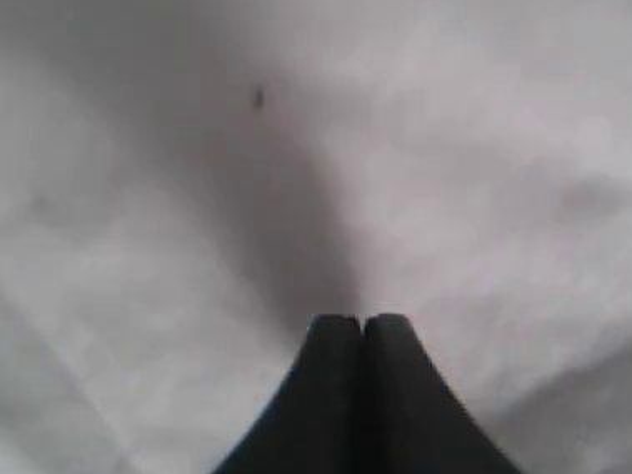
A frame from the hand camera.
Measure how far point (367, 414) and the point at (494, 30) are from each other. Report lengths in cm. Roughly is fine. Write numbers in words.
Six centimetres.
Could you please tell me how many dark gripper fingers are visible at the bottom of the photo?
There are two dark gripper fingers.
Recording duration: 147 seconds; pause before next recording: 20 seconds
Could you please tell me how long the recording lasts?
147 seconds
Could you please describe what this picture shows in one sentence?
It is a blurry close-up of a pale, wrinkled, cloth-like surface with a small dark speck on it, and two dark gripper fingers at the bottom edge.
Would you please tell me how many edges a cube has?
A cube has twelve edges.
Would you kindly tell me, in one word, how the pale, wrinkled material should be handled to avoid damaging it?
Gently
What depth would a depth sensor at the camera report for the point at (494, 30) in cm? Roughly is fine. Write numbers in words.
Twelve centimetres.
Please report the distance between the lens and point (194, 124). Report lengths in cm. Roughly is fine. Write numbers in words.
Thirteen centimetres.
